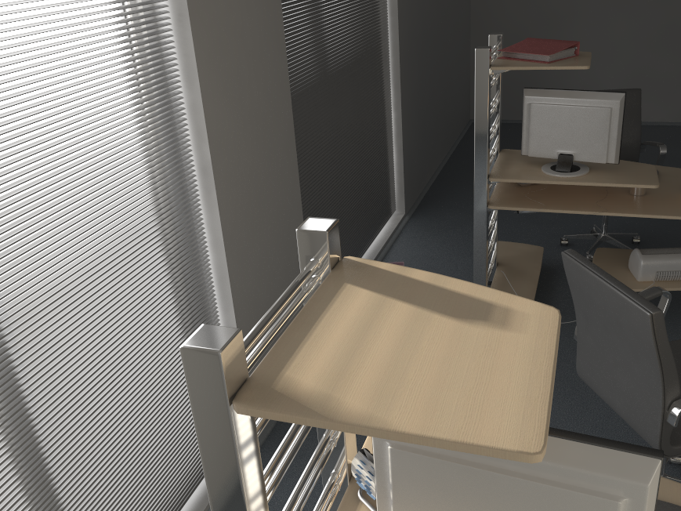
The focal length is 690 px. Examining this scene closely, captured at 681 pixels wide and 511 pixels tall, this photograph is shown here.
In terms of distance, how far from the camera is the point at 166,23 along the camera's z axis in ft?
7.93

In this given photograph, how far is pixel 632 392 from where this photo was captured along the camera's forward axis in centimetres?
237

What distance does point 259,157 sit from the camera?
304 cm

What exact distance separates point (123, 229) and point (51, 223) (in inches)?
12.8

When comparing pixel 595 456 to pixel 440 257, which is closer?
pixel 595 456

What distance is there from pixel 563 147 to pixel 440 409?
2958 millimetres

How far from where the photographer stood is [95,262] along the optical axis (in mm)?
2174

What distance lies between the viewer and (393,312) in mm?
1302

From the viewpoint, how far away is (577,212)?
11.8ft

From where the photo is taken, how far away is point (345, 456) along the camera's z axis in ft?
5.57

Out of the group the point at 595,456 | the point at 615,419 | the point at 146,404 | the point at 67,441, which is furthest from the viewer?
the point at 615,419

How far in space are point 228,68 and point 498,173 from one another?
1.68 metres

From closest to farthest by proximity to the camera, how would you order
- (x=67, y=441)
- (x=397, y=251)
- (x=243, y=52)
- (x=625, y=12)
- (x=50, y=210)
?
(x=50, y=210) < (x=67, y=441) < (x=243, y=52) < (x=397, y=251) < (x=625, y=12)

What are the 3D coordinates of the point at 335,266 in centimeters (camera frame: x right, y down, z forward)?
(-1, 2, 150)

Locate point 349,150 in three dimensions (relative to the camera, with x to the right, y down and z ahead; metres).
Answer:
(0.06, -0.67, 4.39)

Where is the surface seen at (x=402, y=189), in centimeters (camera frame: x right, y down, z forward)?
(49, -52, 550)

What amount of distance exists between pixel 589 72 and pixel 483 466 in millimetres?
7180

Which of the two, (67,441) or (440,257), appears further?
(440,257)

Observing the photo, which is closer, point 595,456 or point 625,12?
point 595,456

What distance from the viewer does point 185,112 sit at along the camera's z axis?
2599 mm

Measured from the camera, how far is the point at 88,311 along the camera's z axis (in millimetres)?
2146

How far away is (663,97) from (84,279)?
7021mm

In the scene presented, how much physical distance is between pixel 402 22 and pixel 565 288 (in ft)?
7.39
